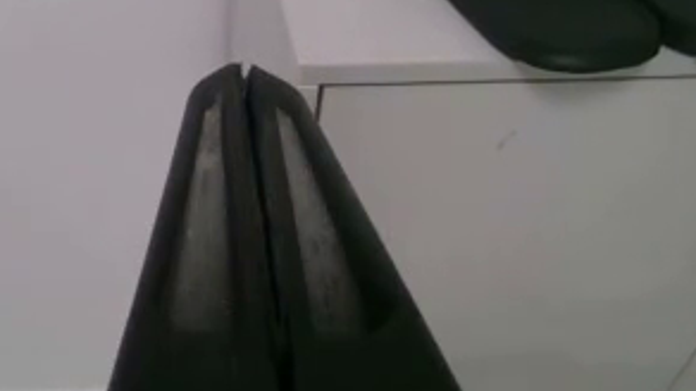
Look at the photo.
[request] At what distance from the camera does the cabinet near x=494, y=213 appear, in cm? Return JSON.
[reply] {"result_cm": 35.3}
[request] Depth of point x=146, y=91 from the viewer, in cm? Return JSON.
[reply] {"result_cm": 57.7}
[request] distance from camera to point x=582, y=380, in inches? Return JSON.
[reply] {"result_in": 18.8}
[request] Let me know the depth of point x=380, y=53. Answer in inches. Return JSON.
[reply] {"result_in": 11.2}
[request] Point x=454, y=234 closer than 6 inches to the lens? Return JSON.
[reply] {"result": false}
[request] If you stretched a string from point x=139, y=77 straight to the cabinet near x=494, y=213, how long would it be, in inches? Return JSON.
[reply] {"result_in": 12.6}
